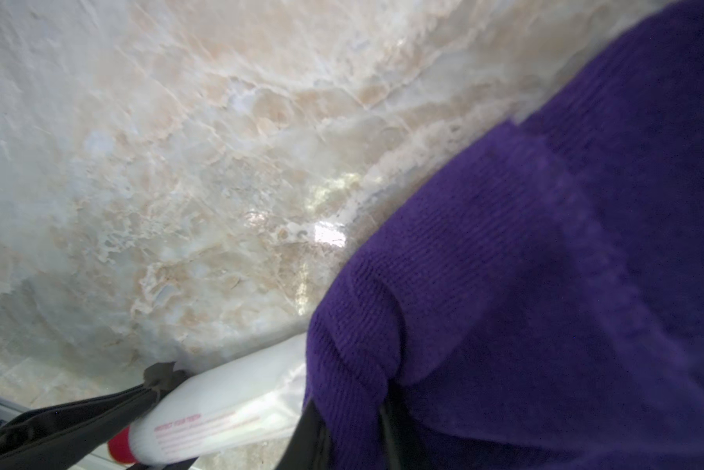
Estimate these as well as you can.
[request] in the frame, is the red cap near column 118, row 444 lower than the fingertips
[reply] Yes.
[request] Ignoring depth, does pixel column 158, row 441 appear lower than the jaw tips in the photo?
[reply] Yes.
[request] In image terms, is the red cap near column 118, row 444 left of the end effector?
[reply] Yes.
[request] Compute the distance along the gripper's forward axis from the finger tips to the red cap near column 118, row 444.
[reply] Estimated 0.006 m.
